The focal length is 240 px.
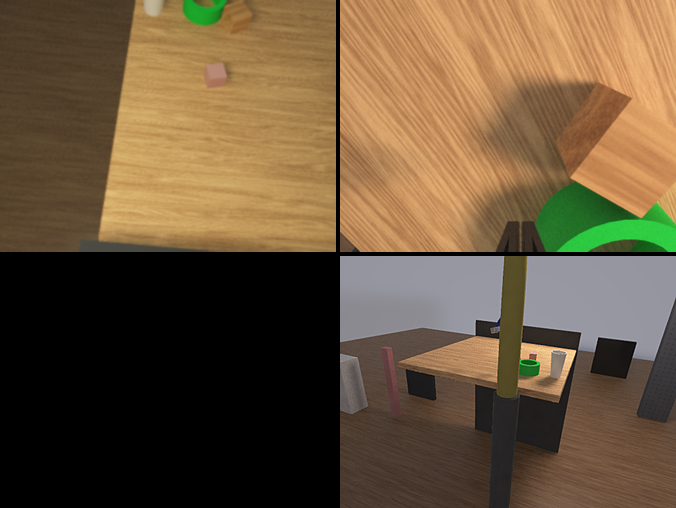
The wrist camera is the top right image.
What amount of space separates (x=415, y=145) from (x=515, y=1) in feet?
0.384

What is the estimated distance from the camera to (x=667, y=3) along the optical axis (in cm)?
14.0

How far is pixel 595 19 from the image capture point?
0.144m

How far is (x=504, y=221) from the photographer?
195 mm

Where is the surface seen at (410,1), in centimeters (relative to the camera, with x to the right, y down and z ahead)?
(-5.6, -7.3, 14.6)

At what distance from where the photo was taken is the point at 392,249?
0.679 ft

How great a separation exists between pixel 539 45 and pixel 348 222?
0.649 ft

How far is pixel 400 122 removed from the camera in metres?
0.171

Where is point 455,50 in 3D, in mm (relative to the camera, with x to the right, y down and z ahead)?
(-32, -47, 154)

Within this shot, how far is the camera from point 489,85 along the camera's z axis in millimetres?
160

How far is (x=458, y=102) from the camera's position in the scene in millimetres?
164

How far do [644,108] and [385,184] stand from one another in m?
0.181

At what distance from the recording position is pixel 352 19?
0.150 metres

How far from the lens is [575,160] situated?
129 millimetres

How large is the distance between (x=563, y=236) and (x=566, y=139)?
0.197 ft

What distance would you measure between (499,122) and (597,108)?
0.066 metres

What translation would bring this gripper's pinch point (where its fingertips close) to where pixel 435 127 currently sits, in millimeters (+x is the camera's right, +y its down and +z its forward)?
(-56, -46, 60)

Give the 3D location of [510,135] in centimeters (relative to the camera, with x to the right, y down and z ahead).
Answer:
(0.2, 0.7, 17.1)
